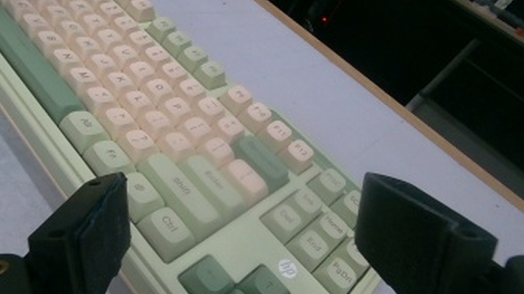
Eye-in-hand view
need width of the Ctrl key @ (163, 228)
1.7 cm
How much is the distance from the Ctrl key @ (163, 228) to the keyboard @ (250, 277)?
4.5 cm
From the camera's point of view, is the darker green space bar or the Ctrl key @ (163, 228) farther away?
the darker green space bar
